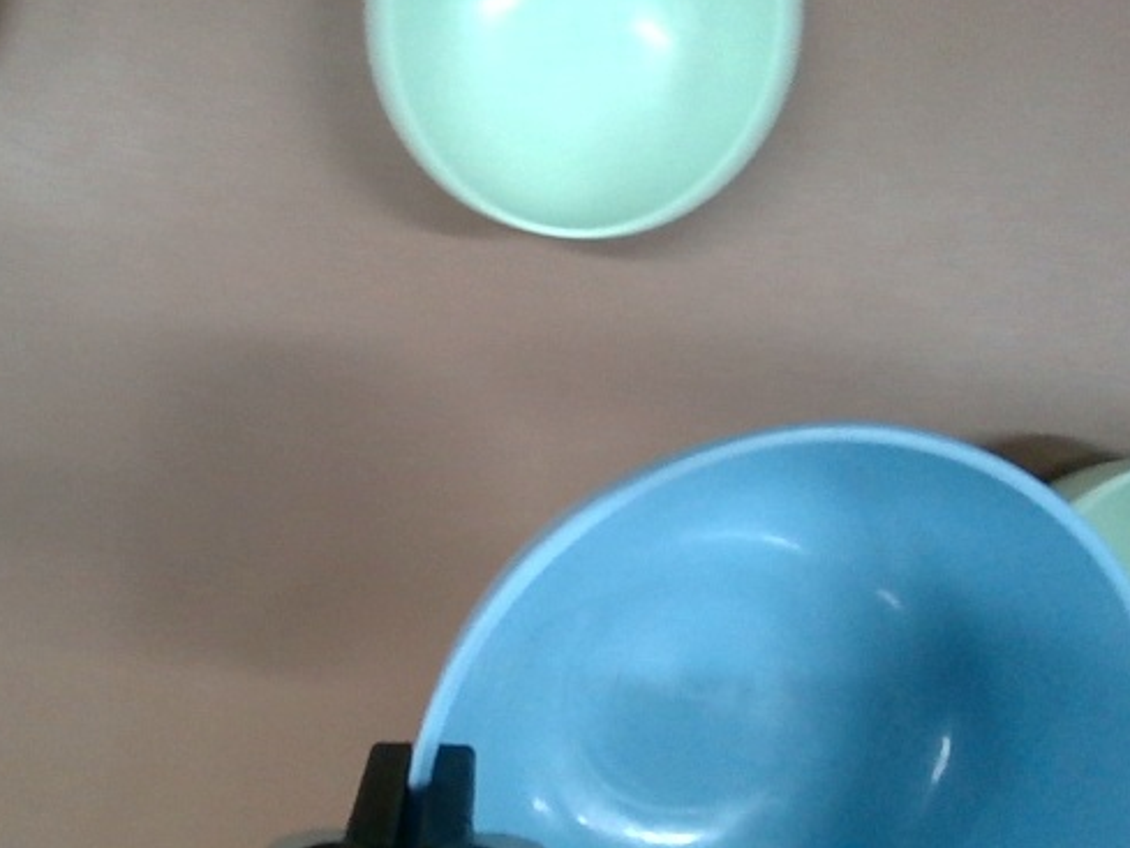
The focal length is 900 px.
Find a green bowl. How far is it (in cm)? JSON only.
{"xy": [585, 77], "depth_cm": 33.1}
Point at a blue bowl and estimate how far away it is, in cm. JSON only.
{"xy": [830, 678], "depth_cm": 18.6}
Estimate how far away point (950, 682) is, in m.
0.177
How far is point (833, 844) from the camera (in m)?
0.188
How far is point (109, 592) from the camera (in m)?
0.381
